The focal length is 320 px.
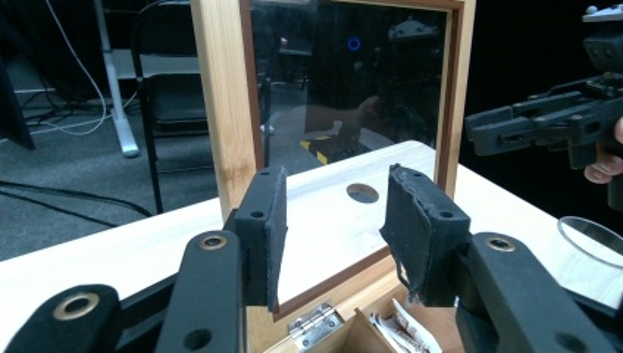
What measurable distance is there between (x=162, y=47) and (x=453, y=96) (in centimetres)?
95.5

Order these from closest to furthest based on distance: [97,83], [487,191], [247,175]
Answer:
[247,175], [487,191], [97,83]

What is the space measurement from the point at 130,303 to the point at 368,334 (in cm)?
20.3

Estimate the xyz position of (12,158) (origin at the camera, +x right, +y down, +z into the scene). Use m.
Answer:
(-1.301, -0.081, 1.377)

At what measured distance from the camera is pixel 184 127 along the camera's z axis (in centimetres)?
108.0

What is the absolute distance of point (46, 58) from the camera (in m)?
1.616

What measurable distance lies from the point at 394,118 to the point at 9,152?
6.013 feet

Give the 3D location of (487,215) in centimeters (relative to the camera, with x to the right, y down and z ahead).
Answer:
(26.6, 5.9, 48.2)

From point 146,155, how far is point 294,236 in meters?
1.571

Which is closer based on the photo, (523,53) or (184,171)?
(523,53)

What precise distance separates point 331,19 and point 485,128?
0.163 meters

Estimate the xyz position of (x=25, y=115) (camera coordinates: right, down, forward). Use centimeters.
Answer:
(-149.9, -32.1, 165.9)

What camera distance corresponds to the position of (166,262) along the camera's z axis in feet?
1.083

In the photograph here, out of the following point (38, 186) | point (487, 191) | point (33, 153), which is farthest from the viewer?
point (33, 153)

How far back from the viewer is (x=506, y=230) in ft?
1.499

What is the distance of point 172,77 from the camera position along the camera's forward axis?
4.183 ft

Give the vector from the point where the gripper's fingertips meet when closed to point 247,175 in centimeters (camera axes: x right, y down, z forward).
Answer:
(-4.2, -0.8, 5.0)

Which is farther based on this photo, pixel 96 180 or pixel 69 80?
pixel 69 80

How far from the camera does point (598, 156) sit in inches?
9.83

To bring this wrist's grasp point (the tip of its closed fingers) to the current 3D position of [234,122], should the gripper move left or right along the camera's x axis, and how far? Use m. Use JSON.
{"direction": "left", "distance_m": 0.046}

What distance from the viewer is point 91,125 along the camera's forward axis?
1680 mm

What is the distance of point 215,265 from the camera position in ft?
0.204

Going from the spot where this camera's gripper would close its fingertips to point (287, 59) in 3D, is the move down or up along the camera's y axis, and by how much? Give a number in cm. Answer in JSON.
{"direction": "up", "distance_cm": 6.8}

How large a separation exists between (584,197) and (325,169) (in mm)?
975

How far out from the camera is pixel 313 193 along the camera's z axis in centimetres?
20.4

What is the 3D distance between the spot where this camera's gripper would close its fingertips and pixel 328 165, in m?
0.093
